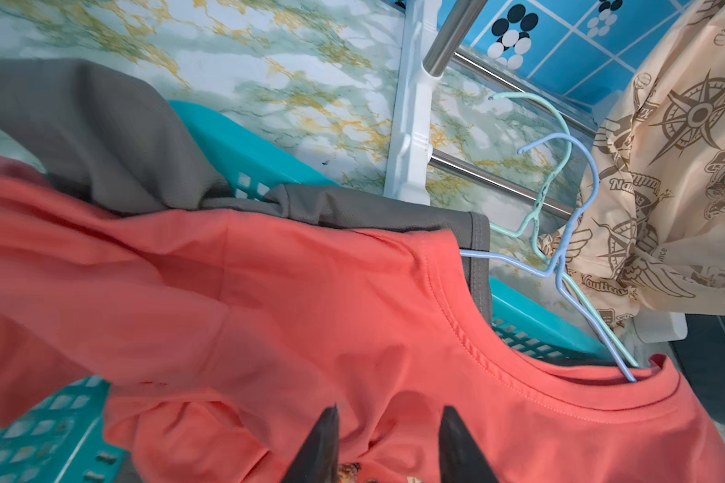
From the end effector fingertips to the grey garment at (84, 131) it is 5.7 in.
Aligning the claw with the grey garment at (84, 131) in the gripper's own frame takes 4.4 in left and 2.9 in up.
